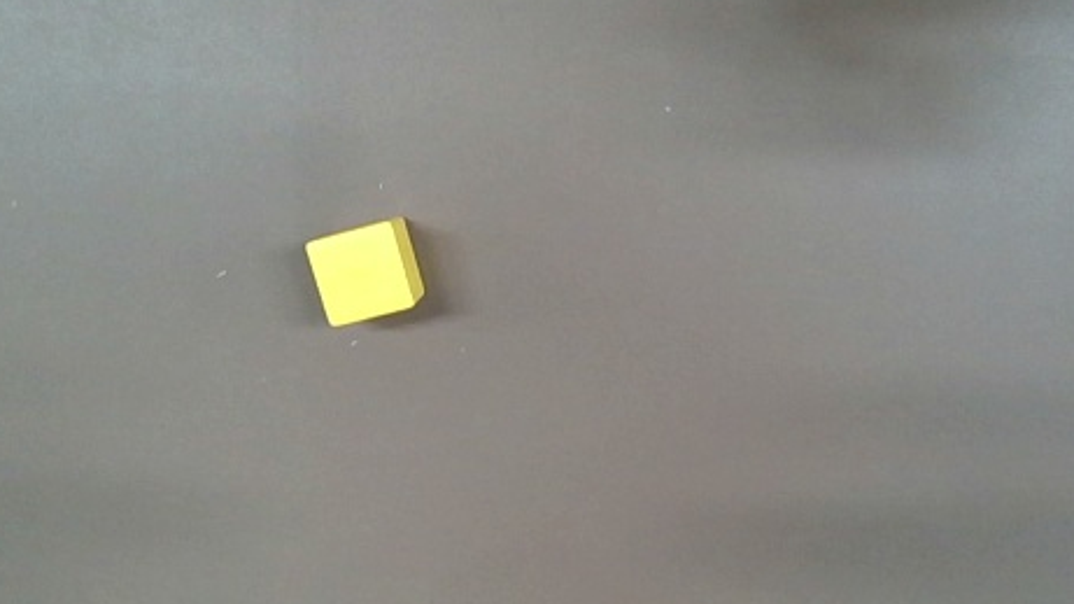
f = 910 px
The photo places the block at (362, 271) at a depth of 0.495 m.
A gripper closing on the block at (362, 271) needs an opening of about 0.058 m.
